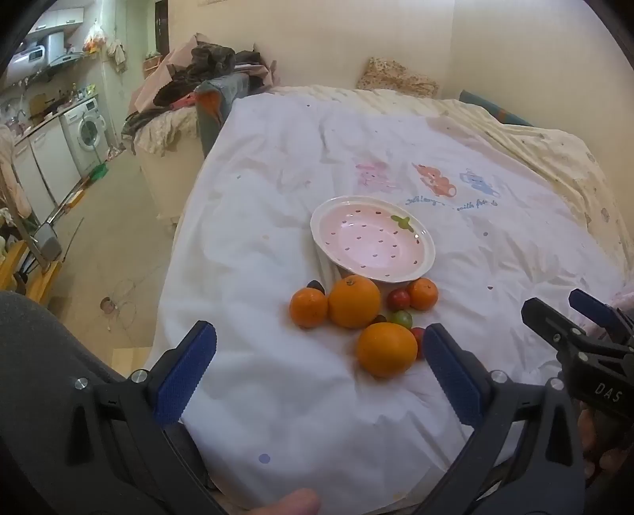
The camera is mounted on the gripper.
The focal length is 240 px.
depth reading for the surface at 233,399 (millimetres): 193
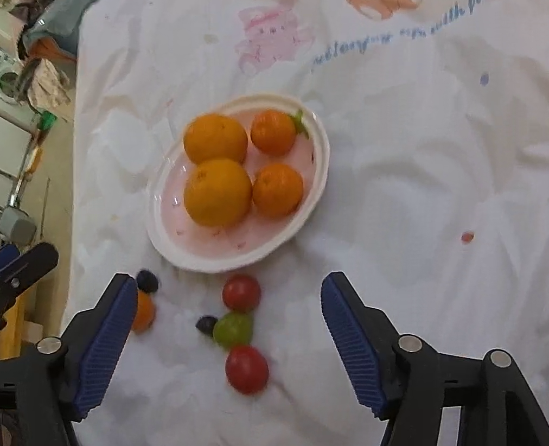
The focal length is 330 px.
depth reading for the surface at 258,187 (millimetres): 280
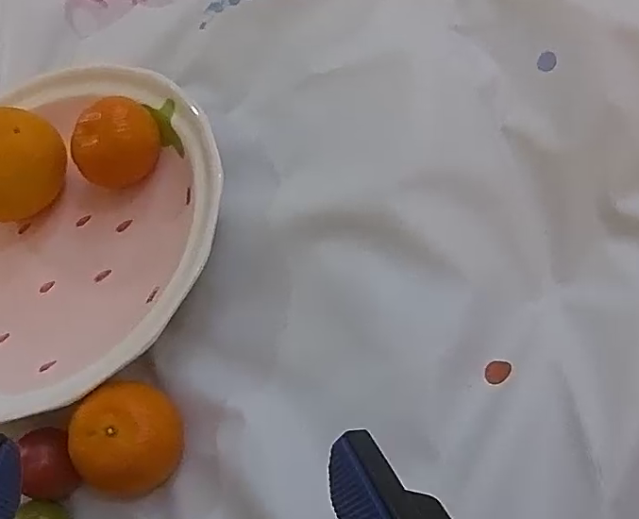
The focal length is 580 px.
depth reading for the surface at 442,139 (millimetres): 239
